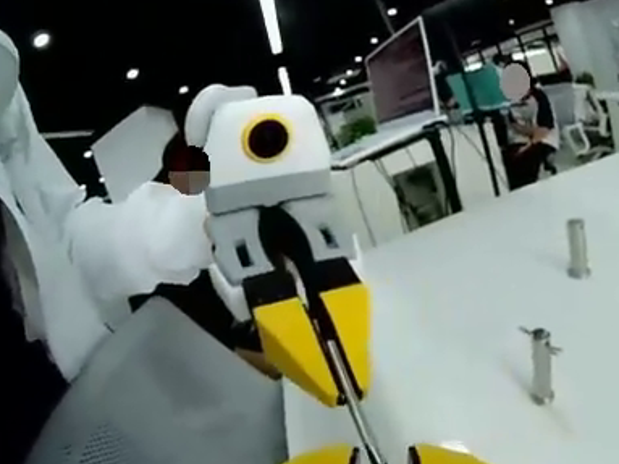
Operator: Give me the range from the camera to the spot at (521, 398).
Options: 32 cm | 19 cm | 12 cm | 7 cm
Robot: 19 cm
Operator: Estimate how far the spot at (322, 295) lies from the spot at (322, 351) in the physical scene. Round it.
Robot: 3 cm
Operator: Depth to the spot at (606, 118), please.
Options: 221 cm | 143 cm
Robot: 221 cm
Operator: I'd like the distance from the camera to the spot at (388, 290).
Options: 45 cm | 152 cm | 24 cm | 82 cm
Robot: 45 cm
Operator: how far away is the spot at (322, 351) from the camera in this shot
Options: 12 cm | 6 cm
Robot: 12 cm
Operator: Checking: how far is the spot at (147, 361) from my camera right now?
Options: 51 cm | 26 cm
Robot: 26 cm
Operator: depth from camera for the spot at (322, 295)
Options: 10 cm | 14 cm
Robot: 14 cm
